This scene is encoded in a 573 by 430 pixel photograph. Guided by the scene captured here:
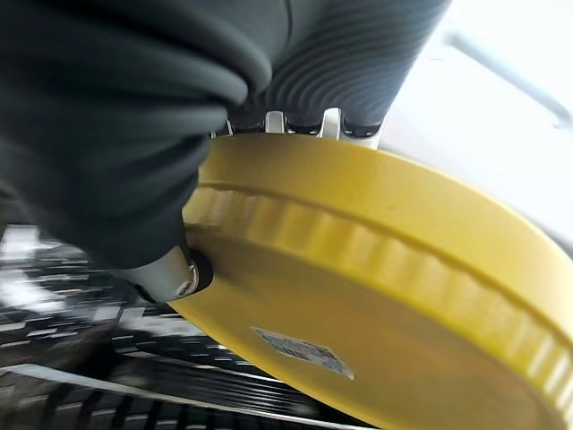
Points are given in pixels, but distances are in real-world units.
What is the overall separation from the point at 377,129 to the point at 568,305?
3.00 inches

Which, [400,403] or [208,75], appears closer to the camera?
[208,75]

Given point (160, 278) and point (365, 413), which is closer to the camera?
point (160, 278)

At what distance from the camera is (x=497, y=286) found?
0.223 ft

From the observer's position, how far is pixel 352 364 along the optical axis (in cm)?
13.5

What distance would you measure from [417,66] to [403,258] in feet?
0.908

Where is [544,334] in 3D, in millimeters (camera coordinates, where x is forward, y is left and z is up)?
(70, -68, -26)

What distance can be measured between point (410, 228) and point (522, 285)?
0.031m

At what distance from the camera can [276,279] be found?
0.092 meters

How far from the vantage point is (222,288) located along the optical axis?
4.86 inches

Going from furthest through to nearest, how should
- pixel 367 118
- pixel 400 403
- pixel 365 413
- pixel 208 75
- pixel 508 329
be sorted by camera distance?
pixel 365 413 → pixel 400 403 → pixel 367 118 → pixel 508 329 → pixel 208 75

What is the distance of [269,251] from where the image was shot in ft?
0.257

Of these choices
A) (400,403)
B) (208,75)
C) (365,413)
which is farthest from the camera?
(365,413)

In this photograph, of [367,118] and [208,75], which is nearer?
[208,75]

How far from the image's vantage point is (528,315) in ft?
0.227

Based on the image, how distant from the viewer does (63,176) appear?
4.8cm

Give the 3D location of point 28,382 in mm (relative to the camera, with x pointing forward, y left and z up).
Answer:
(186, 164, -103)

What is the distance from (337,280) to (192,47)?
0.196 feet

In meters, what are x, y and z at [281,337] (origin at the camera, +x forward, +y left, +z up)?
(0.148, -0.004, -0.057)

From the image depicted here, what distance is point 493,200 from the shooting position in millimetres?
76

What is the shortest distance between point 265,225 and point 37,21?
58 millimetres

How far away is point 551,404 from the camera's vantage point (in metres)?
0.079

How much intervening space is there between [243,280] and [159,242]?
0.140 ft
